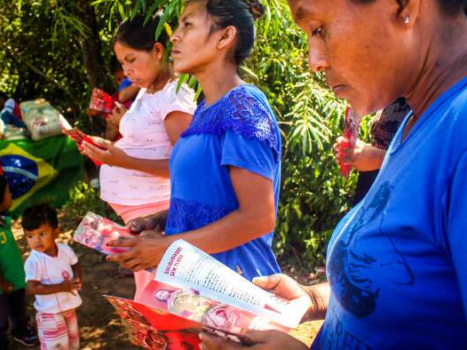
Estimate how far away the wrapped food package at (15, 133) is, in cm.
631.6
